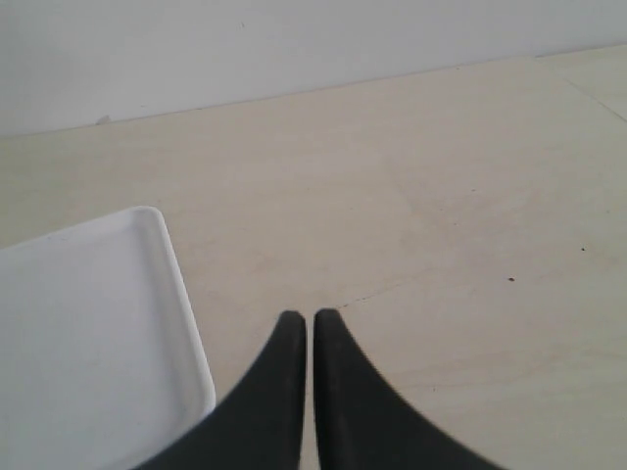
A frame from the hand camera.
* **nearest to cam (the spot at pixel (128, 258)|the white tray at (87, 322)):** the white tray at (87, 322)
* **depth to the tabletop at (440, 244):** 39.4 centimeters
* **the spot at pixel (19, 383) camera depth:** 33.3 centimeters
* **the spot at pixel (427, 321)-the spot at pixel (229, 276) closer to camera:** the spot at pixel (427, 321)
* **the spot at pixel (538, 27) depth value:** 66.4 centimeters
